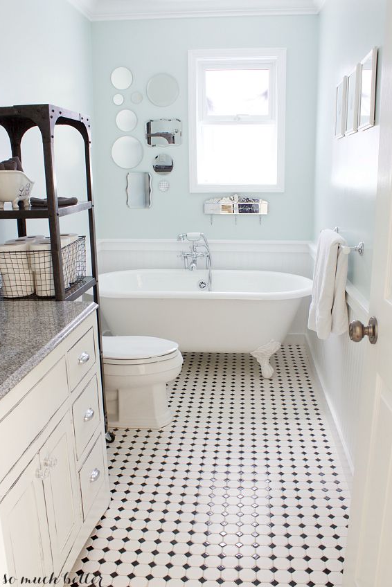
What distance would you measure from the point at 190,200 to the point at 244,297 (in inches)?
49.0

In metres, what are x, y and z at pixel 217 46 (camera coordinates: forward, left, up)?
(4.12, -0.17, 1.89)

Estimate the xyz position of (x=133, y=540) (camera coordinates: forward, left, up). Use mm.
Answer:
(2158, 253, -1001)

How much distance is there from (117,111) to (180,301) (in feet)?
5.70

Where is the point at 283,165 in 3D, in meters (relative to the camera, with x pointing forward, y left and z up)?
(4.25, -0.69, 1.02)

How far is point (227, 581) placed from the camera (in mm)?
1936

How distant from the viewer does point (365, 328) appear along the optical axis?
1437mm

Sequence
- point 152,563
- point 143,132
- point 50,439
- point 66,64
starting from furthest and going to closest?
point 143,132 → point 66,64 → point 152,563 → point 50,439

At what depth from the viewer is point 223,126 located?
437 centimetres

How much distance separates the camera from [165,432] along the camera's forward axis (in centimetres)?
303

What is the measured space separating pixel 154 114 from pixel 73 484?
125 inches

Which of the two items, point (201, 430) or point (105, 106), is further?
point (105, 106)

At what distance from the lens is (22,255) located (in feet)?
7.21

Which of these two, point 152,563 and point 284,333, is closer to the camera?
point 152,563

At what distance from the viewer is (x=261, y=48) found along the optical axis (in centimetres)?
409

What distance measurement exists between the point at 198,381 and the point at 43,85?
2.13 m

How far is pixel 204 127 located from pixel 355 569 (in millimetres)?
3565

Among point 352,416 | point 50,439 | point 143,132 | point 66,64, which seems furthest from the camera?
point 143,132

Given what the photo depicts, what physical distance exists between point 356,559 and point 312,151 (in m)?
3.29

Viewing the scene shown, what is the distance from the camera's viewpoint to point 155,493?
2.47 m

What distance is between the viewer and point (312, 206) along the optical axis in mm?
4282

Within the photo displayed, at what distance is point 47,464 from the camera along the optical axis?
5.25 feet
